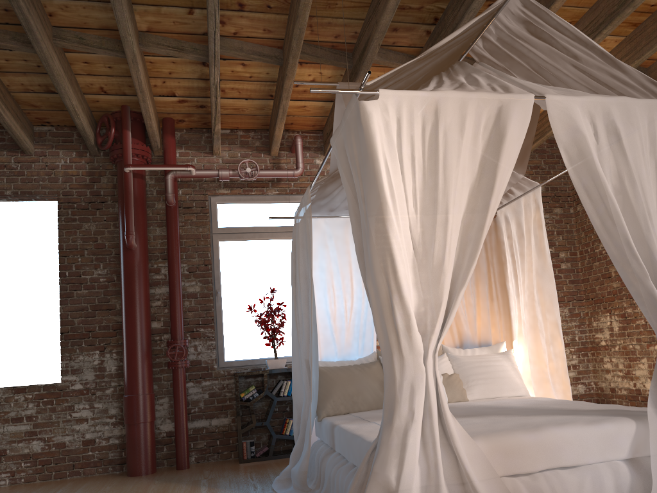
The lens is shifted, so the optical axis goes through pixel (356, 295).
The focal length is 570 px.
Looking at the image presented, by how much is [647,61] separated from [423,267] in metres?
4.25

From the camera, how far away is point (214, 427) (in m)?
5.55

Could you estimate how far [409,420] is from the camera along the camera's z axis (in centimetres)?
237

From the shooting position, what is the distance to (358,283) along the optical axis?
15.5ft

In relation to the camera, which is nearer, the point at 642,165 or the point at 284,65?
the point at 642,165

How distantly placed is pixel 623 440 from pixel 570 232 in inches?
174

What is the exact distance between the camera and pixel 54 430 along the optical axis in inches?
206

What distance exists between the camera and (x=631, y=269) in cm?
279

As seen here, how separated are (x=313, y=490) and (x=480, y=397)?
152cm

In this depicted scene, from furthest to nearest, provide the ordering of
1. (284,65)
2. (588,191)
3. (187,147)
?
1. (187,147)
2. (284,65)
3. (588,191)

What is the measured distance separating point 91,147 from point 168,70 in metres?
1.27

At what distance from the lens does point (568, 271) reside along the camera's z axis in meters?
6.68

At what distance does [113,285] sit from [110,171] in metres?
1.14

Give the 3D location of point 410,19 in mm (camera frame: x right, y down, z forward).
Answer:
(407, -2142, 4395)

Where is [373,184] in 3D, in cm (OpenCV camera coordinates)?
(7, -49, 249)

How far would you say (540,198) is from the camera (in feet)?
14.4

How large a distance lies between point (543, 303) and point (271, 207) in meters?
3.04

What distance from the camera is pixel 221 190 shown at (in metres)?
5.85

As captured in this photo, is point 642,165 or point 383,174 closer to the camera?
point 383,174

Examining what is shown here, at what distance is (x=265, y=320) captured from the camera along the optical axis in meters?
5.52

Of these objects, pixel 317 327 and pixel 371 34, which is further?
pixel 317 327

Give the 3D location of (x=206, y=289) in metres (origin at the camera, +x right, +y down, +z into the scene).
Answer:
(-1.51, -0.06, 5.69)

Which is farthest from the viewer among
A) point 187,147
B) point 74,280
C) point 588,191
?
point 187,147
